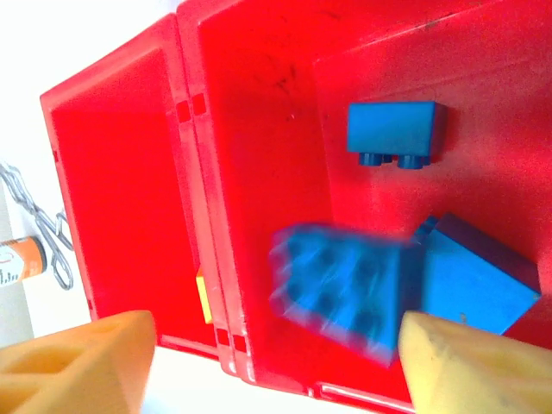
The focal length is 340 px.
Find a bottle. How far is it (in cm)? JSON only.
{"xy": [21, 254], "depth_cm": 41.0}
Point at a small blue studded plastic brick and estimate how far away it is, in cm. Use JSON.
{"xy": [405, 129], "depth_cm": 12.9}
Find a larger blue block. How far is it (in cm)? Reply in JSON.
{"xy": [479, 285], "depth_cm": 12.0}
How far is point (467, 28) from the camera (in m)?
0.13
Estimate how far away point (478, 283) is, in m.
0.12
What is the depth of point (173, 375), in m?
0.31
